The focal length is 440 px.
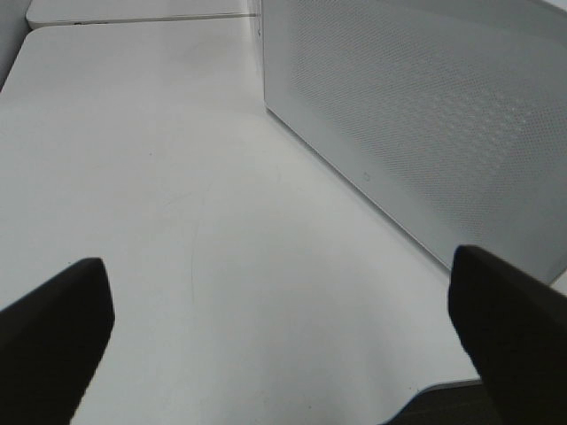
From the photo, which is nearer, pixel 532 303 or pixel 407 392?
pixel 532 303

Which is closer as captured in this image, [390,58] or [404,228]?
[390,58]

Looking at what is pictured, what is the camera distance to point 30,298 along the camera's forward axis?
9.4 centimetres

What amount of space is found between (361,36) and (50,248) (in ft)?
1.09

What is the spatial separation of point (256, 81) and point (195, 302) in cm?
32.7

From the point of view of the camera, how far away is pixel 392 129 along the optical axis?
36.7cm

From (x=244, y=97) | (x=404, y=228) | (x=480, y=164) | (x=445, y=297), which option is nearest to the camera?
(x=480, y=164)

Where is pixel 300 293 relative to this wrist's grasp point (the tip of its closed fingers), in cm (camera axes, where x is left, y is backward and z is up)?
(-1.6, -25.6, -5.5)

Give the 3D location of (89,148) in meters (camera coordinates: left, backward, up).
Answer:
(0.219, -0.501, 0.051)

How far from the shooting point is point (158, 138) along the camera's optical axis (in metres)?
0.51

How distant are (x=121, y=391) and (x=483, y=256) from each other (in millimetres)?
301

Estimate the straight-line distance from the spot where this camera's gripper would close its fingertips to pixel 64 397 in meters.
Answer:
0.06

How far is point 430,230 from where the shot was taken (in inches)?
15.28

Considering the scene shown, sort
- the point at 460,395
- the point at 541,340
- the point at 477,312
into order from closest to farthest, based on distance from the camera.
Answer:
the point at 541,340, the point at 477,312, the point at 460,395

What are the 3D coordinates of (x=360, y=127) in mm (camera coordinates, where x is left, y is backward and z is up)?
(-72, -403, 60)

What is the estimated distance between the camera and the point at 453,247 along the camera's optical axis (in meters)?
0.37

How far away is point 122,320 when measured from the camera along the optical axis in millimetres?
361

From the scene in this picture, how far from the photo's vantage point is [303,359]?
340 mm

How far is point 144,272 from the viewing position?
39.1 cm

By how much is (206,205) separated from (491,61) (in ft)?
0.93

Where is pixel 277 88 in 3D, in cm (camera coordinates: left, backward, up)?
(0.5, -49.7, 11.9)

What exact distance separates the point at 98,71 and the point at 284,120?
0.28m

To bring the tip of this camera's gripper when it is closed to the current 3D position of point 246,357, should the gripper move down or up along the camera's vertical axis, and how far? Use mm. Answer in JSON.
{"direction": "down", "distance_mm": 96}

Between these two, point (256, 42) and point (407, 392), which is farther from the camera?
point (256, 42)

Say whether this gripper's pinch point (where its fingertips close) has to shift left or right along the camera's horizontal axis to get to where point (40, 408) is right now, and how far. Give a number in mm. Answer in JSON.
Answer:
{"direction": "left", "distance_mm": 48}

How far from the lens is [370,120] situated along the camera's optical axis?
0.39 meters

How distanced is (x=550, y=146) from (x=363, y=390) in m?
0.21
